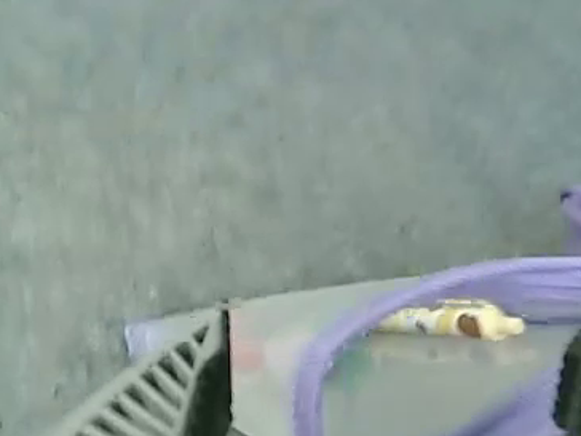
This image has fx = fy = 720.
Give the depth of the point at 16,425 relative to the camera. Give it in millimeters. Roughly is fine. approximately 322 millimetres
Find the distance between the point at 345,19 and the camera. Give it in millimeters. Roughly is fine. approximately 484 millimetres
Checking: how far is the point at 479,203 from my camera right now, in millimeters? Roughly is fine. approximately 433 millimetres
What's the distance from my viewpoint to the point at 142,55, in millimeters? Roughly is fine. approximately 436 millimetres
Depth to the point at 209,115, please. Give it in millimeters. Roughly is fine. approximately 424 millimetres
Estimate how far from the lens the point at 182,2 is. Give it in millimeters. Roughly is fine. approximately 462 millimetres
